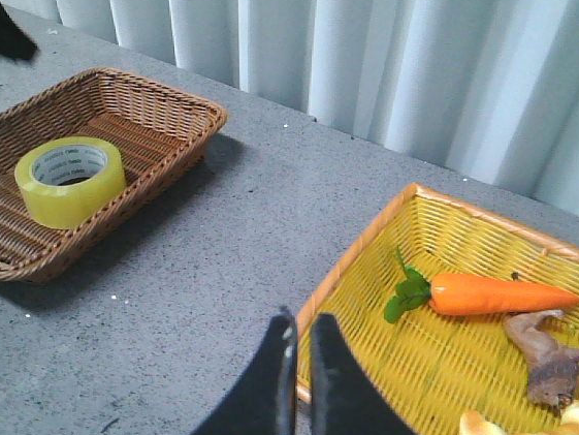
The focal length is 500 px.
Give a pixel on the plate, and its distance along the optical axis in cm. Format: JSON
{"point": null, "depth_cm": null}

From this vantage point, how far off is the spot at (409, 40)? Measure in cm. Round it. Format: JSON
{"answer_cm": 62}

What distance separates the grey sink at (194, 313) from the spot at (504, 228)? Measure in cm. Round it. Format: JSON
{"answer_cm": null}

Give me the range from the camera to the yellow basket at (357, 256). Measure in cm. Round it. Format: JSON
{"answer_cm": 47}

